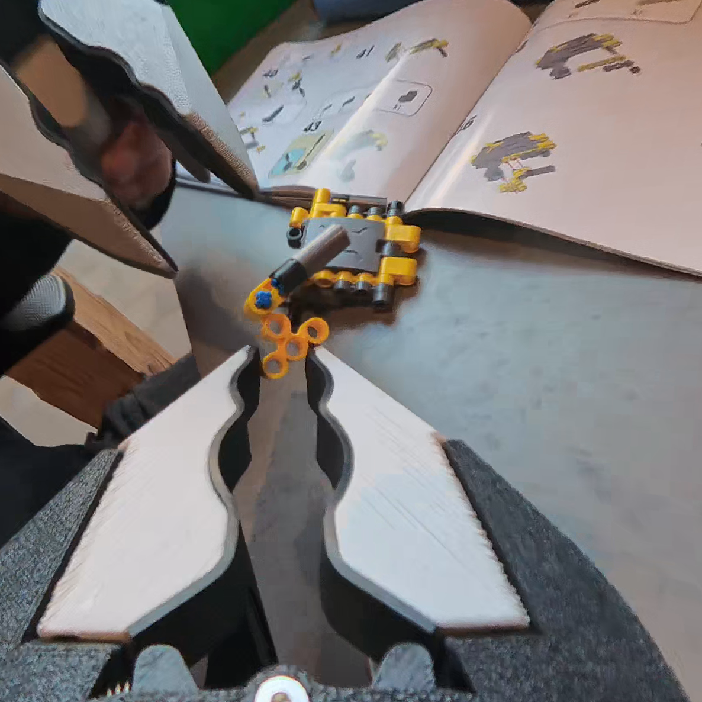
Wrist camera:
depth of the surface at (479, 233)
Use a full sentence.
The surface at (479, 233) sits 206 mm from the camera.
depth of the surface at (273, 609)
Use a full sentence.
The surface at (273, 609) sits 146 mm from the camera.
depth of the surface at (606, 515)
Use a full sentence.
The surface at (606, 515) sits 136 mm from the camera.
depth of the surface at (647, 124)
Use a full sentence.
The surface at (647, 124) sits 195 mm from the camera.
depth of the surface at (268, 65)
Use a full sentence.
The surface at (268, 65) sits 351 mm from the camera.
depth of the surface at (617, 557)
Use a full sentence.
The surface at (617, 557) sits 129 mm from the camera.
